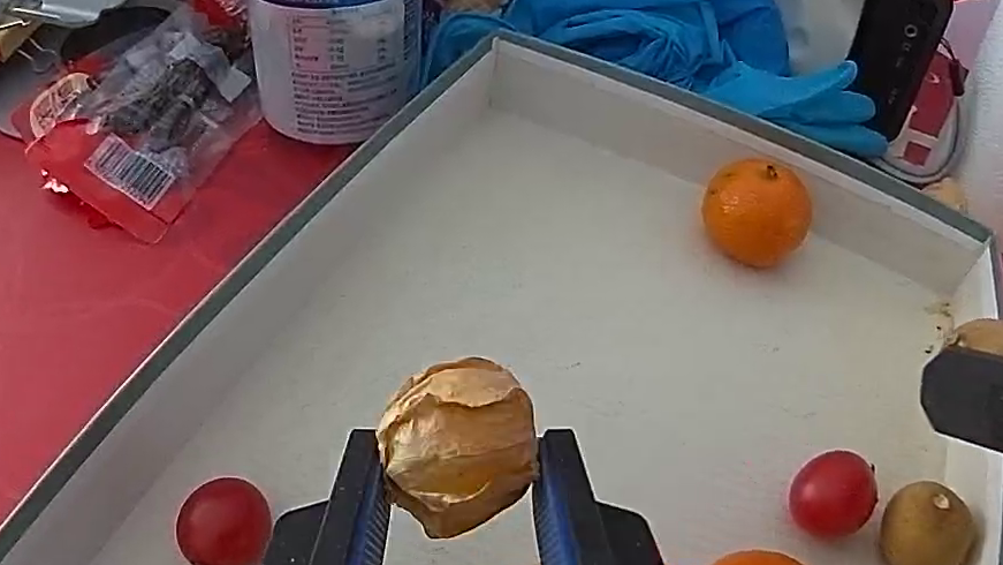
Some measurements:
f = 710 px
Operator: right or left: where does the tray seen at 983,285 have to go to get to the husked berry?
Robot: left
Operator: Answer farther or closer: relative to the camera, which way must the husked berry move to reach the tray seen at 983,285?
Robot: farther
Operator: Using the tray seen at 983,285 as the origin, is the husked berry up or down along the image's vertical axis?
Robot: down
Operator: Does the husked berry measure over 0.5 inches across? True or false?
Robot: true
